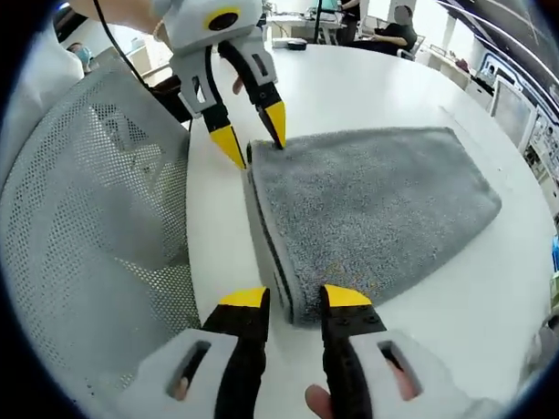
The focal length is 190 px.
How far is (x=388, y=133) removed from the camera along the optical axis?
0.220m

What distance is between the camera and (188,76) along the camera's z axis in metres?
0.129

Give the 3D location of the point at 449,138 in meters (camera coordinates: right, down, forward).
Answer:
(0.306, -0.126, 0.230)

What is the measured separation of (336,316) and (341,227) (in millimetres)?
88

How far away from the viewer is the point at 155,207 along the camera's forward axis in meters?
0.160

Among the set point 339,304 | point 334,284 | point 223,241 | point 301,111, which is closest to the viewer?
point 339,304

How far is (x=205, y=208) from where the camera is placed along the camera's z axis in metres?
0.174

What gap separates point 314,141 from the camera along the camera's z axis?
0.205 meters

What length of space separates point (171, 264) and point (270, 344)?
10.3cm

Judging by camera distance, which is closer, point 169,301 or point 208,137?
point 169,301

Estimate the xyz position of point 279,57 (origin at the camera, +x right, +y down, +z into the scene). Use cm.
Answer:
(-0.6, -40.5, 40.0)

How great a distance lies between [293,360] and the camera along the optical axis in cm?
10.9

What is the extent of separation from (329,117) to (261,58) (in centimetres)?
13.2

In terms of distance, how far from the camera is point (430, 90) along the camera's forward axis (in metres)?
0.366

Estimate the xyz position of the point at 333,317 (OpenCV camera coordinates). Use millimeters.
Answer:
(23, 48, 73)

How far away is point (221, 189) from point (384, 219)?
0.513 feet

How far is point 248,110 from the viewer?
0.831 ft

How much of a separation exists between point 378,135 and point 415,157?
57 mm

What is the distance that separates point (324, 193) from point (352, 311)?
0.365ft

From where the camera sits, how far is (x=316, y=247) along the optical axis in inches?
5.56

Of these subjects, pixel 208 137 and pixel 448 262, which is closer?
pixel 448 262

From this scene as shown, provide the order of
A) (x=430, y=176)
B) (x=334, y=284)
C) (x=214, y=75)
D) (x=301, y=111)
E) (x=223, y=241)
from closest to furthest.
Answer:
(x=334, y=284)
(x=223, y=241)
(x=430, y=176)
(x=301, y=111)
(x=214, y=75)

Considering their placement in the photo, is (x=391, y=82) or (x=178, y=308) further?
(x=391, y=82)
